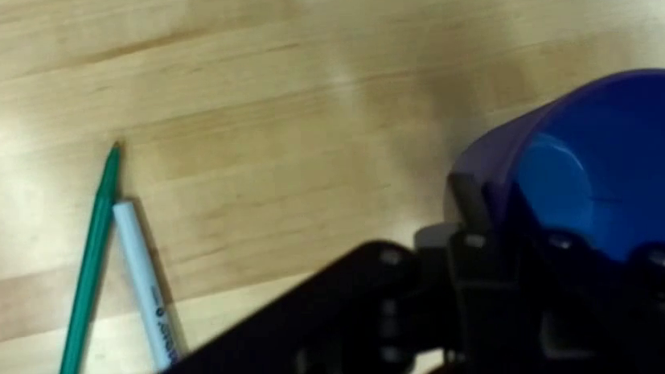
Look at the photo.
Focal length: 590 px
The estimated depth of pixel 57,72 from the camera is 0.255m.
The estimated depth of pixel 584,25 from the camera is 0.254m.
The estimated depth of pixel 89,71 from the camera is 0.255m.
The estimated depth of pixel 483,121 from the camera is 0.259m.
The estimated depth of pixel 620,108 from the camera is 0.198m.
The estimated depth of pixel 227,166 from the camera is 0.259m.
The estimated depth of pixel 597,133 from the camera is 0.216m.
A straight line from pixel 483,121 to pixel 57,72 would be 0.184m long.
